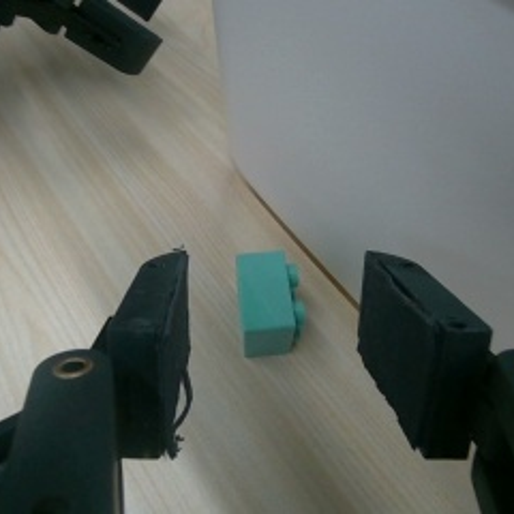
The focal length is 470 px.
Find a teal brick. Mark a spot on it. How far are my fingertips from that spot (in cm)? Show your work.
Where the fingertips would meet: pixel (271, 283), depth: about 11.2 cm
Teal brick: pixel (270, 311), depth: about 16.7 cm
Forward = object depth - fingertip depth = 16.7 - 11.2 = 5.5 cm
Right of the fingertips: about 0.4 cm
Down from the fingertips: about 1.3 cm
Distance = sqrt(forward^2 + right^2 + down^2) = sqrt(5.5^2 + 0.4^2 + 1.3^2) = 5.7 cm
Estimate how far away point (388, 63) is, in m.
0.101
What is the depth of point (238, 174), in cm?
23.8
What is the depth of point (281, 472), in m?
0.169
